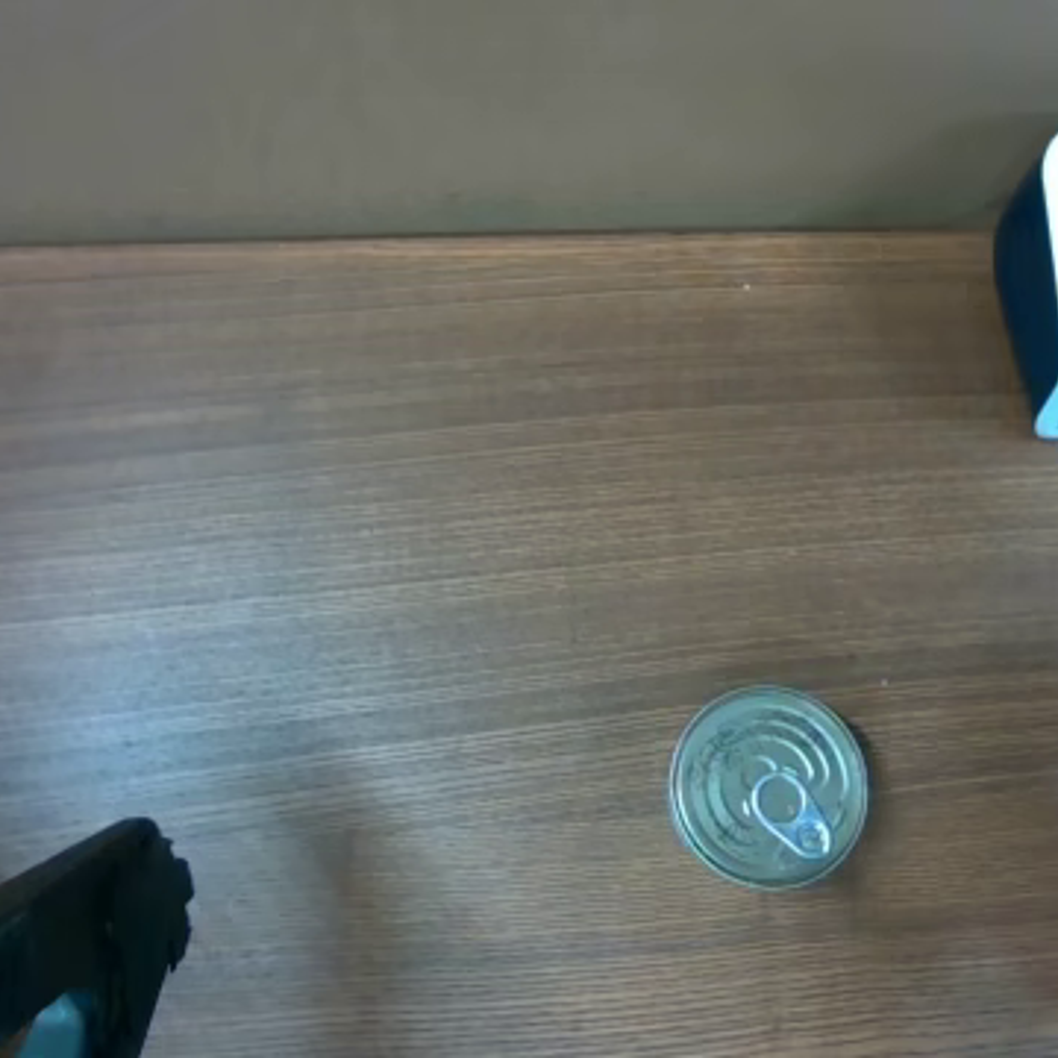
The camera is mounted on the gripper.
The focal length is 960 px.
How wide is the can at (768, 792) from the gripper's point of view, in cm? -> approximately 7.4 centimeters
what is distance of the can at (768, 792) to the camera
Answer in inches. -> approximately 14.2 inches
